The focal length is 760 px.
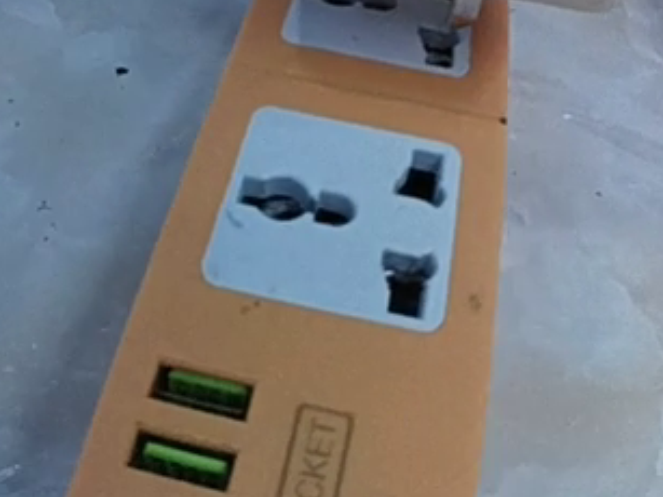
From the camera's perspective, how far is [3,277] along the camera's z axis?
0.133 metres

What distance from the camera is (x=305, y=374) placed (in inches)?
3.79

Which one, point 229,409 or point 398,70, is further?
point 398,70

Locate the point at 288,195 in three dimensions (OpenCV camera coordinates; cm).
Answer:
(-0.6, -0.8, 11.3)

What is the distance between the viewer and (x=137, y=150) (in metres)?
0.152

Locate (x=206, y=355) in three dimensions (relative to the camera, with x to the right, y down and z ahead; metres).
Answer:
(-0.016, 0.014, 0.096)

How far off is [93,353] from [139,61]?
0.072 metres

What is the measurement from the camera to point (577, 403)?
13.2 cm

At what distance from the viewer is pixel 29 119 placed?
0.505 feet

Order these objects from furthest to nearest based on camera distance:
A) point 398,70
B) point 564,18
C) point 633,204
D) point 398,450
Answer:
point 564,18 → point 633,204 → point 398,70 → point 398,450

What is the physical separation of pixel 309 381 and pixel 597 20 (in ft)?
0.472

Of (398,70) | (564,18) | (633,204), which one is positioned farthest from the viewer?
(564,18)

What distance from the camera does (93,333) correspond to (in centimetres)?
12.9

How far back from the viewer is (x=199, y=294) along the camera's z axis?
0.100 m

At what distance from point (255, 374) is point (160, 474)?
0.017 metres

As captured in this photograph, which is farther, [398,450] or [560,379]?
[560,379]

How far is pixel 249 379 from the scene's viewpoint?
9.5 cm

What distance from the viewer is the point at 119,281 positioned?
136mm

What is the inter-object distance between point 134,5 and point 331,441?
128mm

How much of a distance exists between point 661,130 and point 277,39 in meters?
0.100

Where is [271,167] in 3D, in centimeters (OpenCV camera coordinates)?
(-0.9, -1.2, 11.2)

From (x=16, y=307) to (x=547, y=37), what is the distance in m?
0.141
